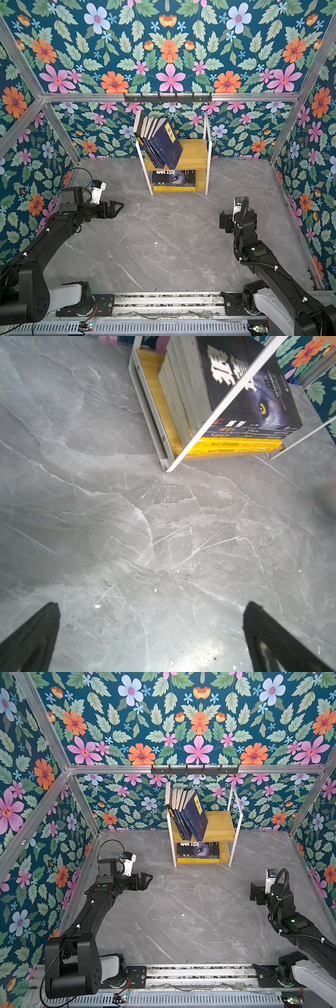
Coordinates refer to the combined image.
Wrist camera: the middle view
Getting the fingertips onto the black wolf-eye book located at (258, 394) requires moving 0.16m to the right, 0.10m up and 0.25m forward.
